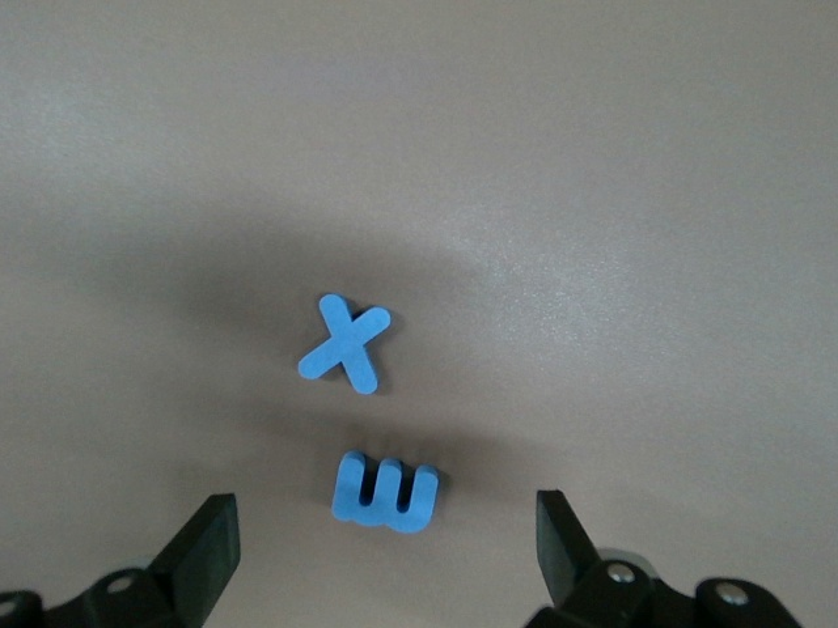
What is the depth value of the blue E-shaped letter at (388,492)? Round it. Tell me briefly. The depth of the blue E-shaped letter at (388,492) is 19 cm.
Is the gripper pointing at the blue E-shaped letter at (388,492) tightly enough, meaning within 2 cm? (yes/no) yes
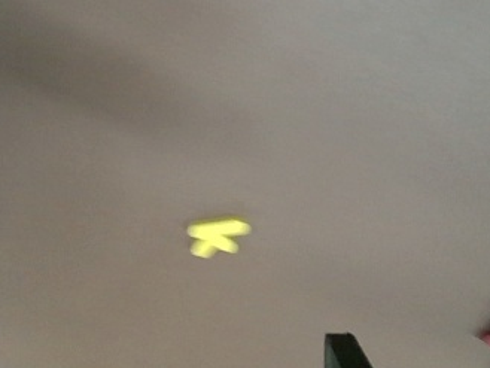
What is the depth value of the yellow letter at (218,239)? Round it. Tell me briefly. The depth of the yellow letter at (218,239) is 37 cm.
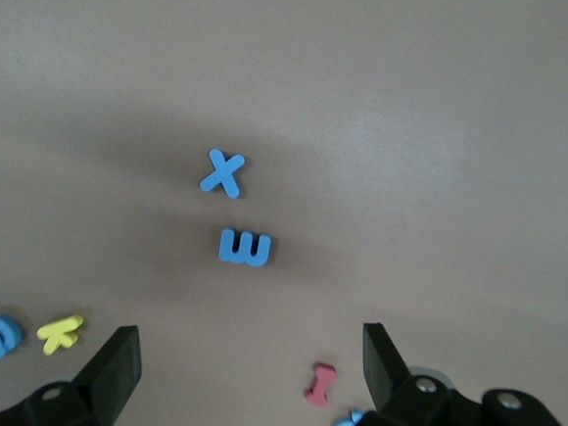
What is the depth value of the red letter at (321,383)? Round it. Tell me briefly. The depth of the red letter at (321,383) is 29 cm.
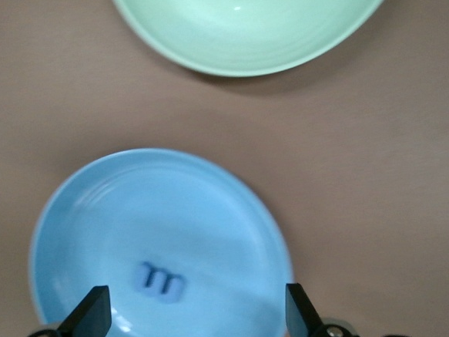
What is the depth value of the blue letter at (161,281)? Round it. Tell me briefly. The depth of the blue letter at (161,281) is 24 cm.
